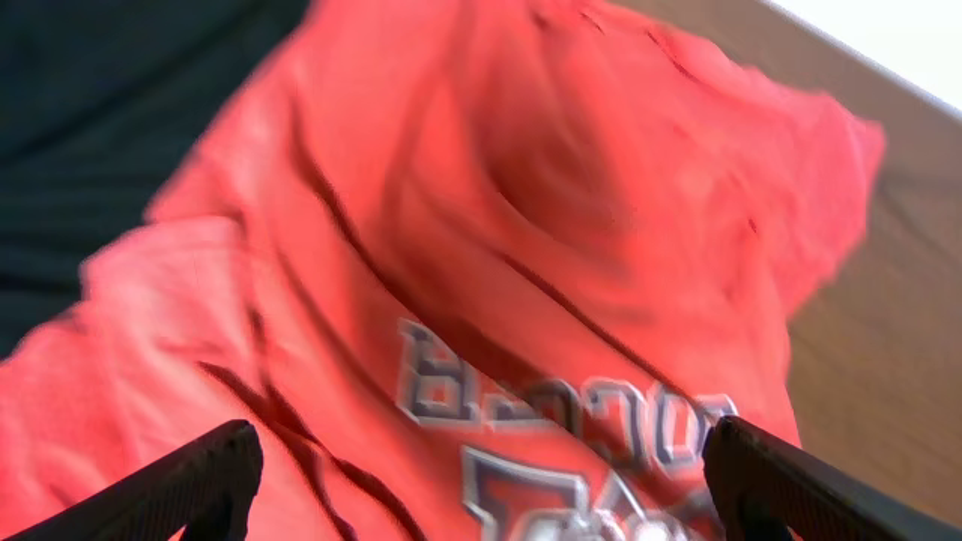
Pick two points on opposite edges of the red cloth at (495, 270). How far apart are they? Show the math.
Real span ≈ 43.3 cm
Edges: (83, 270), (831, 270)
Span in pixels = 831 - 83 = 748 px
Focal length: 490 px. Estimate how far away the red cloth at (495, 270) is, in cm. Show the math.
Distance from the camera = focal length * real span / span in pixels = 490 * 43.3 / 748 = 28.4 cm
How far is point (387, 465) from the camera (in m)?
0.208
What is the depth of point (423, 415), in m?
0.217
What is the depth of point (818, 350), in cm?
31.6
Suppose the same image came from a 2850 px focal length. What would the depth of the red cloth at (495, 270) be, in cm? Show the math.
Distance from the camera = focal length * real span / span in pixels = 2850 * 43.3 / 748 = 165.0 cm
